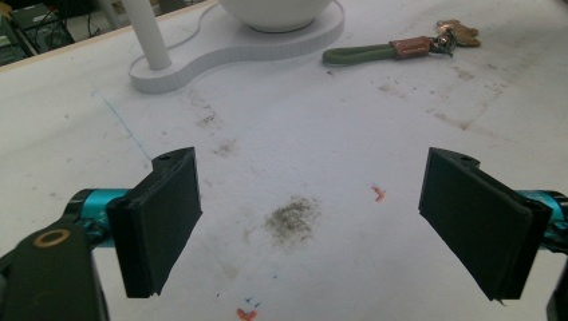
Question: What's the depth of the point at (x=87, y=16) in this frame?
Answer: around 2.119 metres

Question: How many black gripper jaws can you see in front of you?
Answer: two

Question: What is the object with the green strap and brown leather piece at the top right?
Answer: a keychain

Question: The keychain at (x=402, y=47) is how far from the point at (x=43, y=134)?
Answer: around 0.318 metres

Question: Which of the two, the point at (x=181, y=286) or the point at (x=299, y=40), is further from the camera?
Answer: the point at (x=299, y=40)

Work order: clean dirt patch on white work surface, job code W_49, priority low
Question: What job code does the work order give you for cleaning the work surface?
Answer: W_49

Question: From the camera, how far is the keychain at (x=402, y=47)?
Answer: around 0.271 metres

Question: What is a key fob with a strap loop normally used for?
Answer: holding and carrying keys

